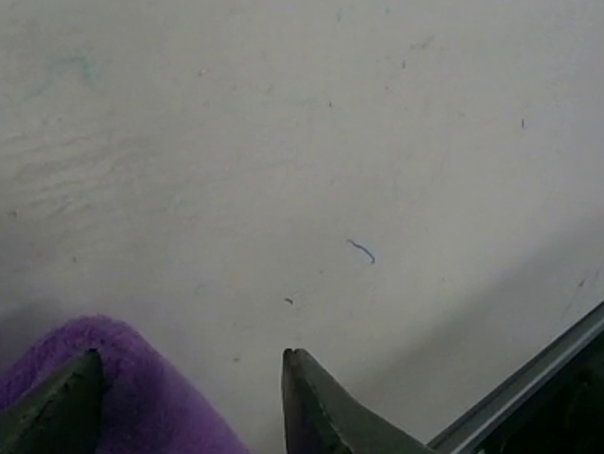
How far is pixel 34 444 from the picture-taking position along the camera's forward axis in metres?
0.086

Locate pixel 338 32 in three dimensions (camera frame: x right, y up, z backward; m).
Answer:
(0.013, 0.071, -0.244)

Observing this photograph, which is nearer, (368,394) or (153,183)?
(153,183)

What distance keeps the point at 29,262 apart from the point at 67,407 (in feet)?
0.266

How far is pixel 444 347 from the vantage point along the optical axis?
1.167 ft

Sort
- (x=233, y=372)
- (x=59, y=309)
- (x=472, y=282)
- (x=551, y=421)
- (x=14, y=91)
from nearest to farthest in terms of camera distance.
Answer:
(x=14, y=91), (x=59, y=309), (x=233, y=372), (x=472, y=282), (x=551, y=421)

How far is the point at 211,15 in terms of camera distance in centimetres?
20.1

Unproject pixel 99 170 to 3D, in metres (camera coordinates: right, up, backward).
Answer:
(-0.059, 0.016, -0.184)

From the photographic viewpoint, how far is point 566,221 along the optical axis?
1.413ft

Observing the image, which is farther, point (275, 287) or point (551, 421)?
point (551, 421)

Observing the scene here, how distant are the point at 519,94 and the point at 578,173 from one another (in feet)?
0.335

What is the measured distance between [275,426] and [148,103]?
146mm

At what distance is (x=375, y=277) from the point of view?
0.295m

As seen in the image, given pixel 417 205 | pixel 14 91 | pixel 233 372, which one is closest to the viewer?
pixel 14 91

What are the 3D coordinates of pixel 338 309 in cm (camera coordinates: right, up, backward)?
(1.5, -3.5, -28.1)

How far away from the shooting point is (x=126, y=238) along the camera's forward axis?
0.642 feet

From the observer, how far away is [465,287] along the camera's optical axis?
0.357 metres

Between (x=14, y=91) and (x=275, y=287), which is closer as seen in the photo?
(x=14, y=91)

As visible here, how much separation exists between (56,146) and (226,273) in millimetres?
80

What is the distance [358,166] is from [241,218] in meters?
0.064

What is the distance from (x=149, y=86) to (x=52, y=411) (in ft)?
0.381

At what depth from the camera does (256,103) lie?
0.222 metres

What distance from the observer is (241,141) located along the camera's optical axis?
0.221 meters
